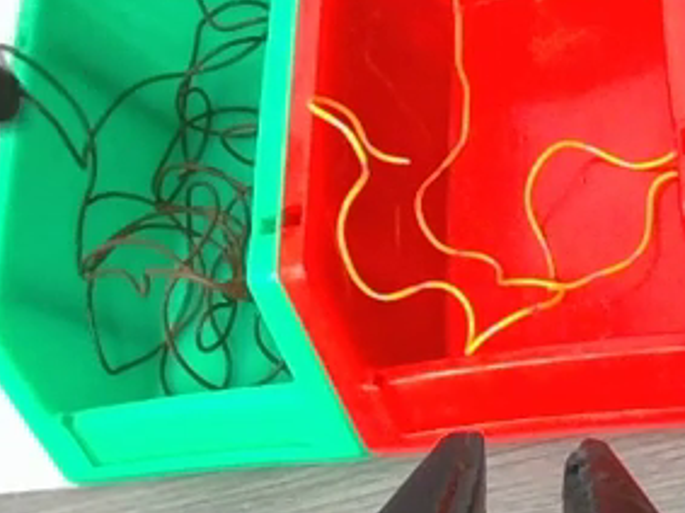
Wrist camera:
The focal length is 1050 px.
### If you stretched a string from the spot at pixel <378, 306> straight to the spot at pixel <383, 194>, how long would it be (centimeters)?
4 centimeters

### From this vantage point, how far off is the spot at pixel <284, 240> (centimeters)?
30 centimeters

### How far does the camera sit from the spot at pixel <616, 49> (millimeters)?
347 millimeters

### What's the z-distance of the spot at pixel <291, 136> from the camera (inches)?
12 inches

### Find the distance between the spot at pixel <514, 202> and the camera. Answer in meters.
0.35 meters

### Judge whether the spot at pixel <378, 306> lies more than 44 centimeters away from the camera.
no

